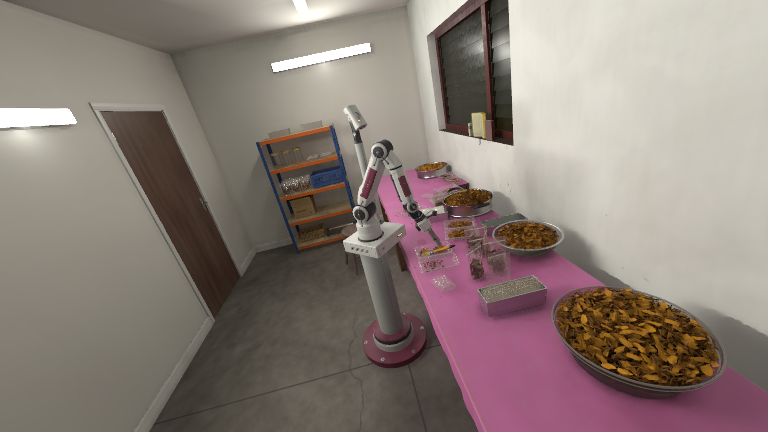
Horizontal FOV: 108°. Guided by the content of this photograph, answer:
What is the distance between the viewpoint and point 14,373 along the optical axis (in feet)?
4.21

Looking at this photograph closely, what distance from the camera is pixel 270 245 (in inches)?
162.56

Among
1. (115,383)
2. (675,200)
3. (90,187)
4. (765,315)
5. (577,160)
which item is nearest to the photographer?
(765,315)

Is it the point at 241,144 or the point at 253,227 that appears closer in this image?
the point at 241,144

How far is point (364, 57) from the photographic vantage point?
11.382 feet

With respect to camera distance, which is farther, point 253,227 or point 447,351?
point 253,227

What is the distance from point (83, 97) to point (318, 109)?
2.12 m

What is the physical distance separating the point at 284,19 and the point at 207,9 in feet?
2.66

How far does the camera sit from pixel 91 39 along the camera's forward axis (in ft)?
7.12

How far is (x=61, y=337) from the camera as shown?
149.7 cm

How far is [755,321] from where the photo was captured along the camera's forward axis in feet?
2.77

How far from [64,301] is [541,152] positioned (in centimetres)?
277.7

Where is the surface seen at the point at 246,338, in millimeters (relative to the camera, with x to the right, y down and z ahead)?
(-1198, 1068, 2466)

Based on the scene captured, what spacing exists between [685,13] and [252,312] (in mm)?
3324

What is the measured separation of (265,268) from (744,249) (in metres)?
3.83

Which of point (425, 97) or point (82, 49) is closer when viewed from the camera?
point (82, 49)

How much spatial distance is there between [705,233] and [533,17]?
1.20m

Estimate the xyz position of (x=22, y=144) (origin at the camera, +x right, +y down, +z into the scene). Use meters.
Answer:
(-1.966, -0.389, 1.539)

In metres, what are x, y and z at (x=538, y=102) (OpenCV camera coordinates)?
(0.837, -0.615, 1.533)

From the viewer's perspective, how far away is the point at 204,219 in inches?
120.91

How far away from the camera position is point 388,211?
249.3 centimetres

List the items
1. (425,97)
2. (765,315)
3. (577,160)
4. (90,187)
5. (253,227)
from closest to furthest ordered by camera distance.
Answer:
1. (765,315)
2. (577,160)
3. (90,187)
4. (425,97)
5. (253,227)

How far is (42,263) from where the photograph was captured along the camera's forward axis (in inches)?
58.85
